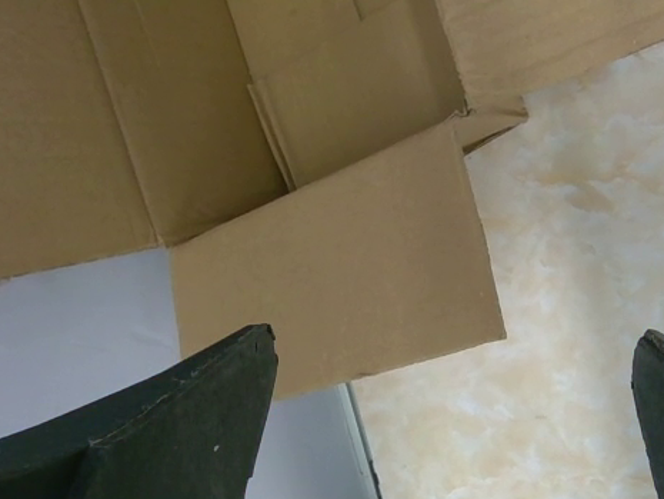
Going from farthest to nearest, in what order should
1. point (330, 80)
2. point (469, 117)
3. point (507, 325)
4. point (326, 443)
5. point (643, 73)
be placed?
point (326, 443) > point (330, 80) > point (507, 325) > point (643, 73) > point (469, 117)

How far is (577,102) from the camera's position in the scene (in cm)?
35.2

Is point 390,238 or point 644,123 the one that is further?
point 644,123

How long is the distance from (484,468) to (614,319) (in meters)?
0.148

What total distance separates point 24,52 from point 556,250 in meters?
0.318

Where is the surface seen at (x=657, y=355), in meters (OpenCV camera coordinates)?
(0.068, 0.022, 0.119)

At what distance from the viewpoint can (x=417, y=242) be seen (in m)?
0.271

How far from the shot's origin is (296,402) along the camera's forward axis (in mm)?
509

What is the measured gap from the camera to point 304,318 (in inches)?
12.21

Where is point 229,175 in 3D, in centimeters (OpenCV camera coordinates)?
(-6.6, -5.0, 43.5)

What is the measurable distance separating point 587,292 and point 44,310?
0.316 metres

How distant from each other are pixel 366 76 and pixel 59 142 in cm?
18.7

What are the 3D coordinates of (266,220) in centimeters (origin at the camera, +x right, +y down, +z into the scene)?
(-3.2, -1.5, 33.2)

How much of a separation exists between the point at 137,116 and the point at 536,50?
0.249 m

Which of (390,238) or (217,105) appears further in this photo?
(217,105)

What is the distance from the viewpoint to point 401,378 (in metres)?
0.455

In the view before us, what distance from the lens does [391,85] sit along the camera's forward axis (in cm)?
41.2

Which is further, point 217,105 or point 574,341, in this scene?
point 217,105

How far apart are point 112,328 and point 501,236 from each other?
0.249m

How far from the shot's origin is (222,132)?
44.2 centimetres

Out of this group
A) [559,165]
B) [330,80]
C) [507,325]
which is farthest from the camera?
[330,80]

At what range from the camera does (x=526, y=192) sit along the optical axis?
0.379m

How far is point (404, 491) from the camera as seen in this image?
1.540 feet
